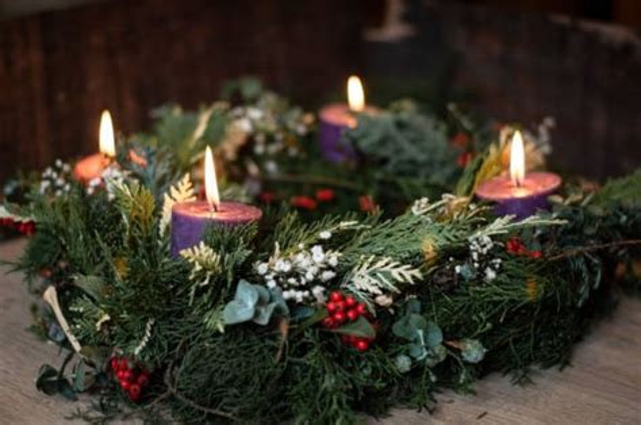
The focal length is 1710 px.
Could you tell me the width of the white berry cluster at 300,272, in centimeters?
5.0 centimeters
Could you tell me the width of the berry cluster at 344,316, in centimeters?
2.9 centimeters
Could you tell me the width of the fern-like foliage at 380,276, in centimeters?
2.4 centimeters
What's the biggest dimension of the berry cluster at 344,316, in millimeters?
43 millimeters
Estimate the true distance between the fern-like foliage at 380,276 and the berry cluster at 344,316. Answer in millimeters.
43 millimeters
